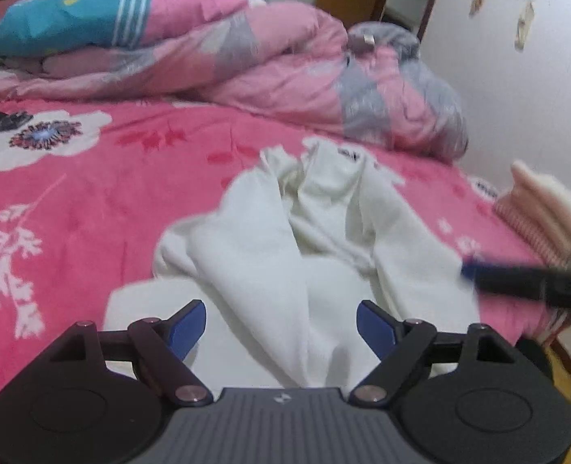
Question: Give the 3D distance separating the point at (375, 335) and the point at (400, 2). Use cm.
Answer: ~335.1 cm

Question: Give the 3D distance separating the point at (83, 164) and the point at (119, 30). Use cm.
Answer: ~39.5 cm

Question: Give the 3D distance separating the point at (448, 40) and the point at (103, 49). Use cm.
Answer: ~208.0 cm

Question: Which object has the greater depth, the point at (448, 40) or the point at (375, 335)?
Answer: the point at (448, 40)

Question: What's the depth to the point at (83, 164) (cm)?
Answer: ~32.6 cm

